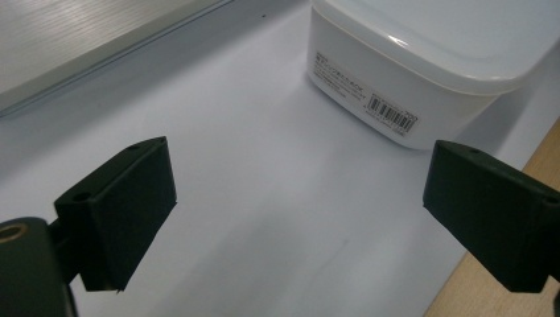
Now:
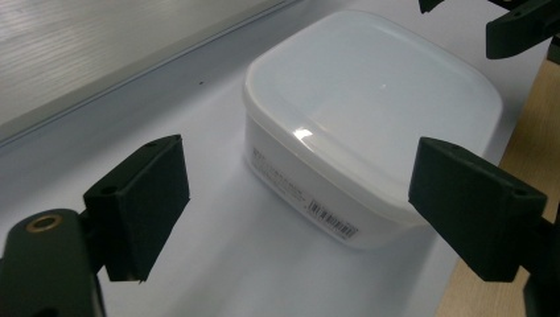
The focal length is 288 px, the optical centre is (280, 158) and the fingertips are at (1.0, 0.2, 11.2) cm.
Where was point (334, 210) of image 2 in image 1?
[394, 98]
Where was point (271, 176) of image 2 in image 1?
[332, 80]
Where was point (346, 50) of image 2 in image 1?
out of view
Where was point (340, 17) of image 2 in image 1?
out of view
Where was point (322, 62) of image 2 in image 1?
out of view
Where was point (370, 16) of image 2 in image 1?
out of view
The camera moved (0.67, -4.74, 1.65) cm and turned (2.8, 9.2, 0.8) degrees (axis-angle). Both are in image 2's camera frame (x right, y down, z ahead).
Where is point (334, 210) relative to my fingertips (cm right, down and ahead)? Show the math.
Match in image 1: (394, 98)
Lens distortion: small
Corrected for the turn = (394, 98) rotated by (-2.8, -9.2, -0.8) degrees = (342, 114)
Disparity in y = 114 - 210 = -96 px
Pixels from centre = 114 - 158 = -44 px
Depth = (focal length × move down - pixels from centre × move ahead) / disparity = (288 × (-4.74) - (-44) × 1.65) / (-96) = (-1365.12 - (-72.6)) / (-96) = -1292.52 / (-96) = 13.5 cm
Right of the camera = (x - centre x) × depth / focal length = (334 - 280) × 13.5 / 288 = 2.5 cm
Down from the camera = (y - centre y) × depth / focal length = (210 - 158) × 13.5 / 288 = 2.4 cm
Offset = (right, down, depth) - fingertips = (2.5, 2.4, 13.5) - (1.0, 0.2, 11.2) = (1.5, 2.2, 2.3) cm
Between the fingers? no
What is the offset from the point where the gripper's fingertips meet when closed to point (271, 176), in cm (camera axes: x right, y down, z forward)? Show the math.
Match in image 1: (332, 80)
Lens distortion: small
Corrected for the turn = (332, 80) rotated by (-2.8, -9.2, -0.8) degrees = (284, 96)
Disparity in y = 96 - 176 = -80 px
Pixels from centre = 96 - 158 = -62 px
Depth = (focal length × move down - pixels from centre × move ahead) / disparity = (288 × (-4.74) - (-62) × 1.65) / (-80) = (-1365.12 - (-102.3)) / (-80) = -1262.82 / (-80) = 15.8 cm
Right of the camera = (x - centre x) × depth / focal length = (271 - 280) × 15.8 / 288 = -0.5 cm
Down from the camera = (y - centre y) × depth / focal length = (176 - 158) × 15.8 / 288 = 1.0 cm
Offset = (right, down, depth) - fingertips = (-0.5, 1.0, 15.8) - (1.0, 0.2, 11.2) = (-1.5, 0.8, 4.6) cm
Between the fingers? no
